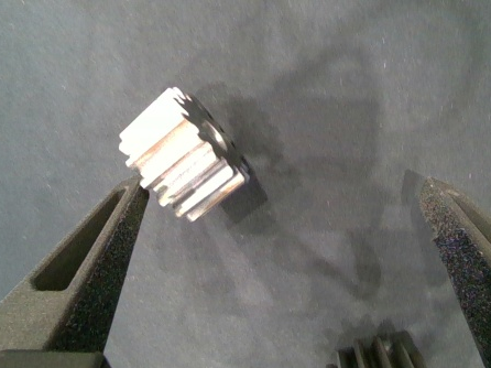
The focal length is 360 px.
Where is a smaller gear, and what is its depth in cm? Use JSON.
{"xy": [186, 154], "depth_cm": 11.0}
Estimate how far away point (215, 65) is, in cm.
14.3
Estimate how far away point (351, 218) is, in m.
0.154
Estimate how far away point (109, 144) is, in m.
0.155
